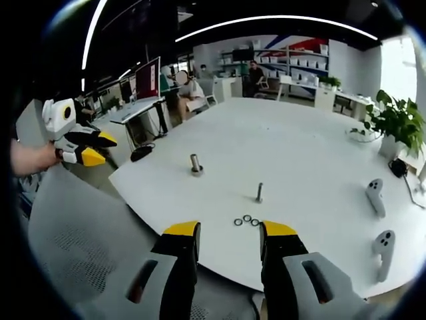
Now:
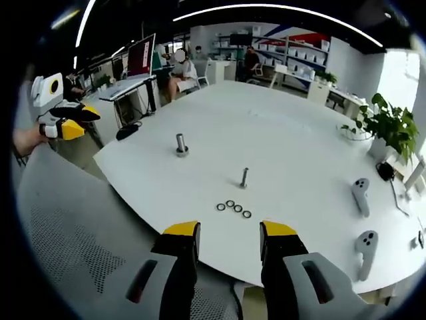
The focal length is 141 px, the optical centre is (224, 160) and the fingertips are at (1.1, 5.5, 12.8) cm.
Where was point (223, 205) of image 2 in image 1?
[240, 220]
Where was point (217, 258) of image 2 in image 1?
[232, 268]
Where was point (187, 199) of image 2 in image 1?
[204, 216]
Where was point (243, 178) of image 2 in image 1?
[259, 193]
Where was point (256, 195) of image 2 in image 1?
[272, 207]
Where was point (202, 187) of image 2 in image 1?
[219, 204]
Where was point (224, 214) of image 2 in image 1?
[241, 228]
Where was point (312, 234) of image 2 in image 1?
[326, 242]
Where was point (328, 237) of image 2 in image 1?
[342, 243]
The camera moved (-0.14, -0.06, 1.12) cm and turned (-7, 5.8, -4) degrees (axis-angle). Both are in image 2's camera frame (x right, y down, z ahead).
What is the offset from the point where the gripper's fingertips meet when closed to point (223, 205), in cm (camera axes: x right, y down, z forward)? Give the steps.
Same point in image 1: (240, 220)
Lens distortion: small
With the camera's turn undone = (240, 220) rotated by (7, -5.8, 4) degrees = (222, 201)
Shift in y = 201 - 205 = -4 px, too small to triangulate
Estimated depth ≈ 28.6 cm
Right of the camera ≈ -0.3 cm
Down from the camera ≈ 9.4 cm
From the fingertips = (right, down, depth) - fingertips = (-0.3, 9.4, 28.6) - (1.1, 5.5, 12.8) = (-1.4, 3.9, 15.8) cm
Between the fingers? no
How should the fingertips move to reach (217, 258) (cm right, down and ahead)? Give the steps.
Same point in image 1: (232, 268)
Lens distortion: too large to triangulate
Estimated depth ≈ 20.5 cm
Right of the camera ≈ -1.1 cm
Down from the camera ≈ 17.1 cm
From the fingertips = (right, down, depth) - fingertips = (-1.1, 17.1, 20.5) - (1.1, 5.5, 12.8) = (-2.2, 11.6, 7.7) cm
Between the fingers? no
